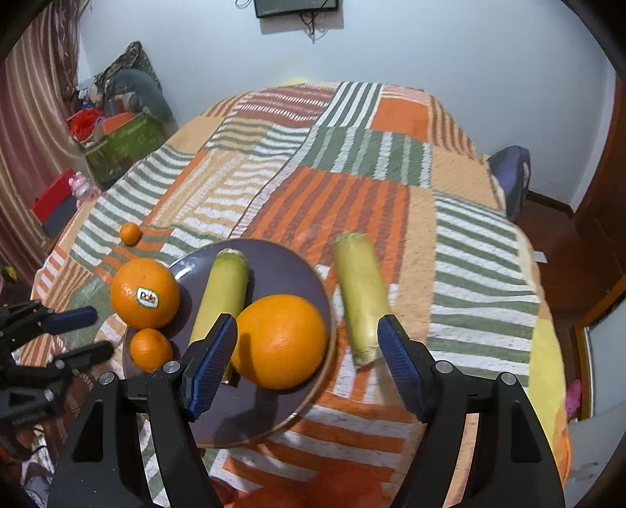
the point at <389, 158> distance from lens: 33.9 centimeters
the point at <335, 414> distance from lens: 14.2 centimeters
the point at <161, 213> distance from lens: 32.1 centimeters
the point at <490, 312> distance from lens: 16.7 centimeters
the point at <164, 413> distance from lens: 5.0 centimeters
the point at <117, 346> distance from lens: 17.7 centimeters
